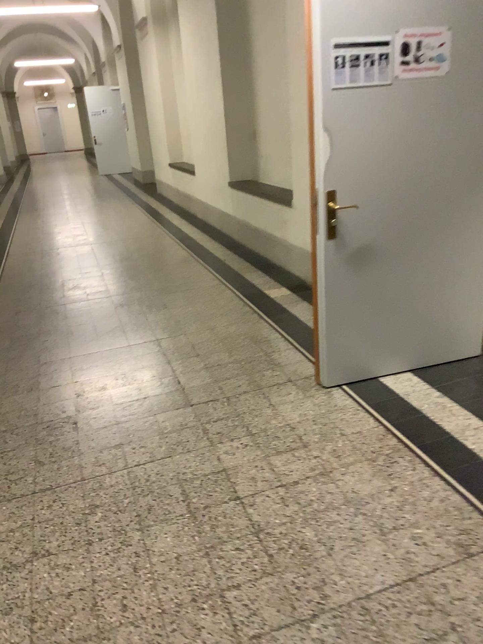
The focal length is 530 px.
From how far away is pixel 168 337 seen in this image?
3.75 m

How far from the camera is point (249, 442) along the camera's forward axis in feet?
8.25

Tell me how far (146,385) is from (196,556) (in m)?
1.36

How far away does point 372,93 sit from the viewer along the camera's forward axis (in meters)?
2.44

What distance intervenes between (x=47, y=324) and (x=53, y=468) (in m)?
1.93

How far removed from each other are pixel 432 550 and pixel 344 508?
0.35m

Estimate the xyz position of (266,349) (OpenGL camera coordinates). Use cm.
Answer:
(17, -22, -343)

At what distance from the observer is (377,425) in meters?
2.56

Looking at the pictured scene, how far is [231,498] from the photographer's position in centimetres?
217

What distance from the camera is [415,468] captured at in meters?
2.24

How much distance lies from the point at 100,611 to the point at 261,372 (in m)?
1.66

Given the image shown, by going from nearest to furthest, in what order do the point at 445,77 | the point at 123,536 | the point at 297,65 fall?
the point at 123,536 → the point at 445,77 → the point at 297,65

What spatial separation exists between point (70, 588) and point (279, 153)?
400 cm

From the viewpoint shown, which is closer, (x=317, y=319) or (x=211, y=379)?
(x=317, y=319)

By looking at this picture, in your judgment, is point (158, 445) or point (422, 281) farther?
point (422, 281)

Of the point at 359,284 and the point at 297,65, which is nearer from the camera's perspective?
the point at 359,284

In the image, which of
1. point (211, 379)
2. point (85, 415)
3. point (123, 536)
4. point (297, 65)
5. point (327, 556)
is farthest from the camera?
point (297, 65)

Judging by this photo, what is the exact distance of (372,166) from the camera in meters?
2.57

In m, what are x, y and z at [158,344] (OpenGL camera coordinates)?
(-0.56, -0.20, -3.64)

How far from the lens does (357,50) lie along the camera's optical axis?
235 centimetres

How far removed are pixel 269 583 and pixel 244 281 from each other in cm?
326

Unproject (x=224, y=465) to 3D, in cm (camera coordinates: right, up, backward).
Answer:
(-7, -67, -237)

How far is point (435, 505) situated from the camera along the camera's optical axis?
2.03m
